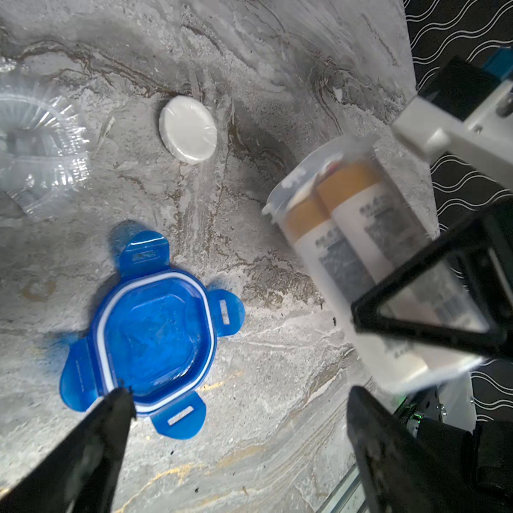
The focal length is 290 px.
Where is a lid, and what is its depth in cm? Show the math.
Location: (148, 348)
Edges: (96, 313), (212, 359)
Size in pixels = √((212 − 96)² + (359 − 313)²) = 125 px
Real size ≈ 8.3 cm
Distance from the camera = focal length × real size / size in pixels = 290 × 8.3 / 125 = 19.3 cm
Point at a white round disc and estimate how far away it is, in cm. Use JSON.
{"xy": [187, 123], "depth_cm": 20.5}
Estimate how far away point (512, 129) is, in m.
0.152
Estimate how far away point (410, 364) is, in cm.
16.8
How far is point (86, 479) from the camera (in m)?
0.065
